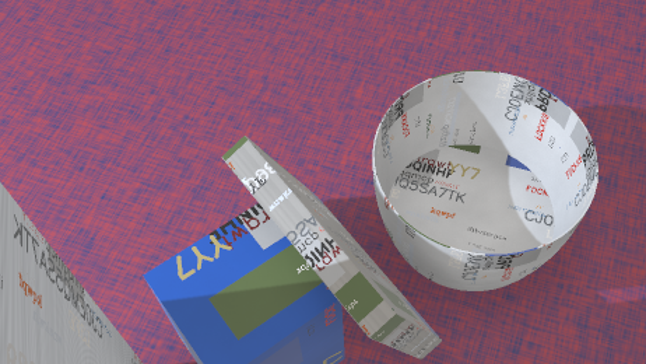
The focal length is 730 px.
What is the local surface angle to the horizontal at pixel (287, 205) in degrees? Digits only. 22
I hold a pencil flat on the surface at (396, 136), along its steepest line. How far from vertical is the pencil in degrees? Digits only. 8
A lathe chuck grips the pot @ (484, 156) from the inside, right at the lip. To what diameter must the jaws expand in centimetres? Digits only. 14.9
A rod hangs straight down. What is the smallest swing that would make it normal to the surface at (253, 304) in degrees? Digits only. 0
